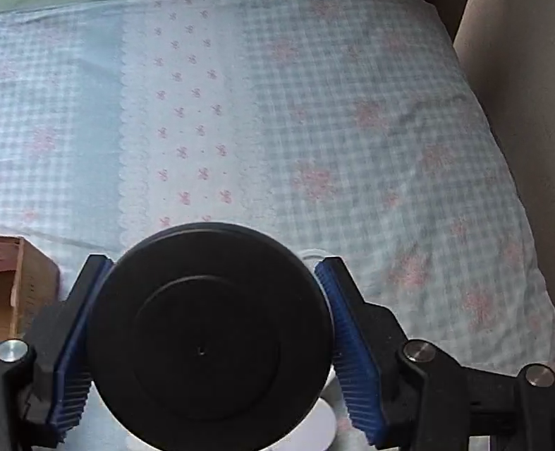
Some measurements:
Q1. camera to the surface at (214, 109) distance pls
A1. 53.8 centimeters

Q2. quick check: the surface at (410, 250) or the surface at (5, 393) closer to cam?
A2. the surface at (5, 393)

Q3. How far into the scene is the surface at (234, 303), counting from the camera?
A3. 8.4 centimeters

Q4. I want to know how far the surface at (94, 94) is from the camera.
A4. 53.3 centimeters

